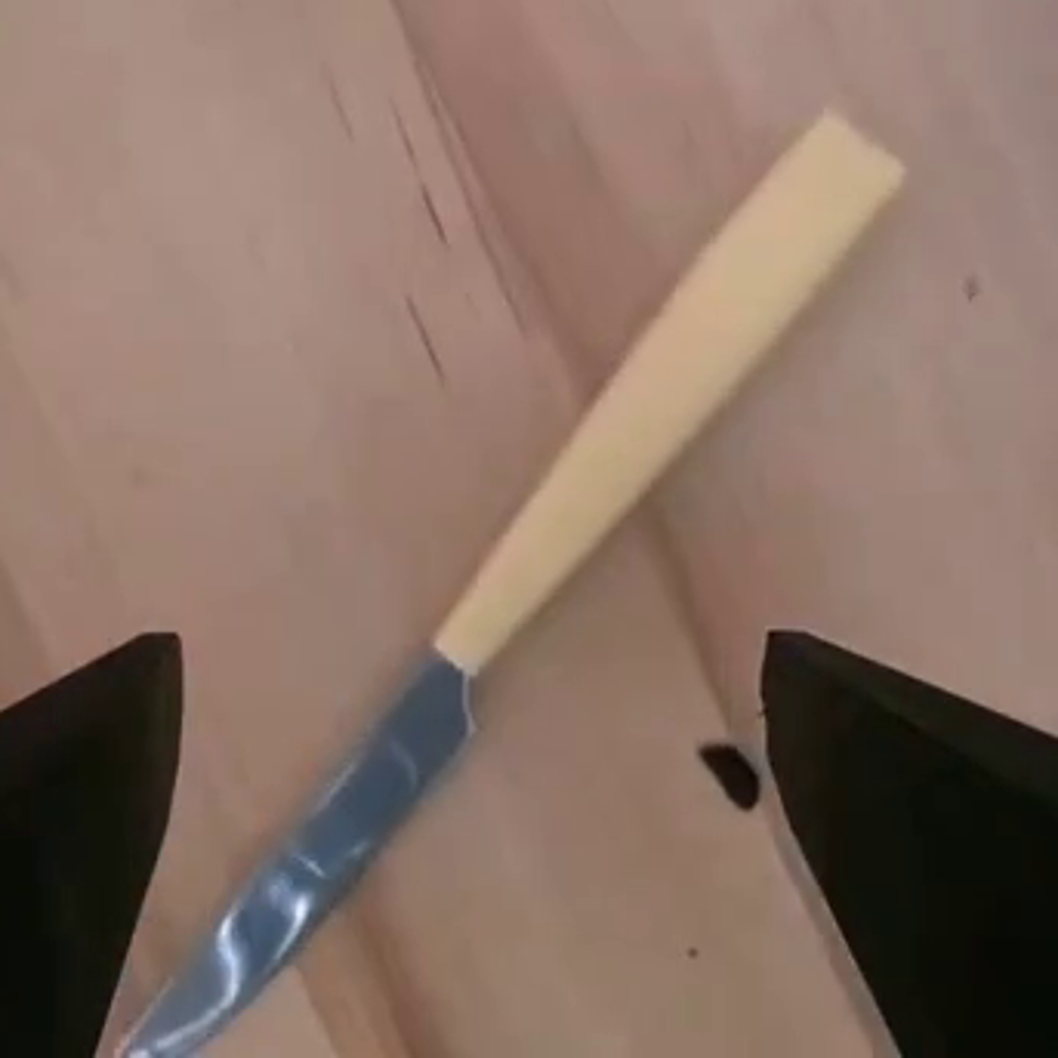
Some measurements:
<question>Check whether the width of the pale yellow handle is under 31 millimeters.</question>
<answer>yep</answer>
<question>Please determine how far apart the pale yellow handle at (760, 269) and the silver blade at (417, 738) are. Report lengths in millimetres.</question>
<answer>I'd say 101 millimeters.</answer>
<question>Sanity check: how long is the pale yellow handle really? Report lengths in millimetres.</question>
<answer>I'd guess 114 millimeters.</answer>
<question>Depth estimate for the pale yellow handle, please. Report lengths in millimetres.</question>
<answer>Roughly 167 millimeters from the viewpoint.</answer>
